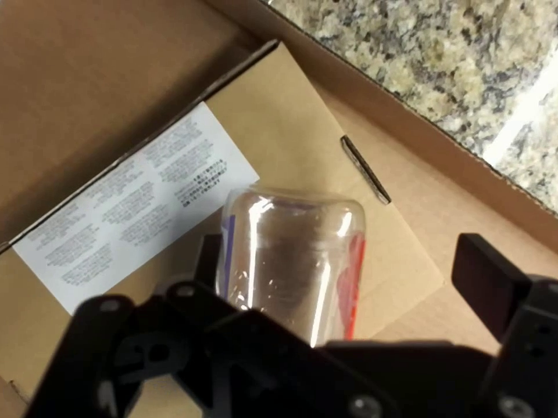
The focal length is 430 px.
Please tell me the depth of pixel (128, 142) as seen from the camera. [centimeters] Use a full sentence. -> Pixel (128, 142) lies at roughly 24.4 centimeters from the camera.
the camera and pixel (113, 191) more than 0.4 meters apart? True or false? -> false
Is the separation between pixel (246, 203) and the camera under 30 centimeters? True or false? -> true
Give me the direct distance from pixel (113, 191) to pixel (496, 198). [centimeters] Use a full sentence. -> The straight-line distance between pixel (113, 191) and pixel (496, 198) is 21.5 centimeters.
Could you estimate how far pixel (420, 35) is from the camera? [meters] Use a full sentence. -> Measured from the camera, pixel (420, 35) is 0.255 meters away.
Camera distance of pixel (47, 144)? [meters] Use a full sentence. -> Looking through the camera, pixel (47, 144) is about 0.240 meters away.
